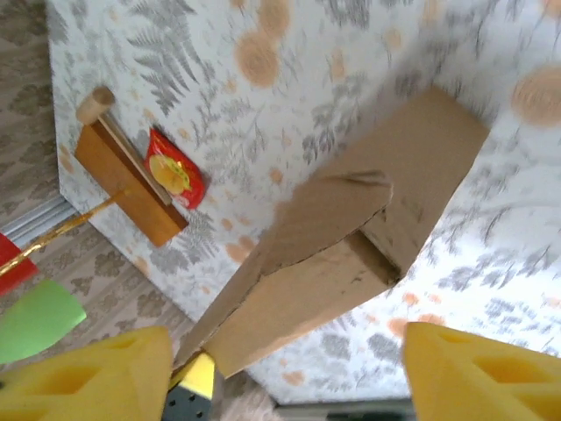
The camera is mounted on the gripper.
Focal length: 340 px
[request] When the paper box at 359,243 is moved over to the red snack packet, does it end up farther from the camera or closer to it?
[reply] farther
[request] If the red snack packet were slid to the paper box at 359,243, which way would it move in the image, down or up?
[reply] down
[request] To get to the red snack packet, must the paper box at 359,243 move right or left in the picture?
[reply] left
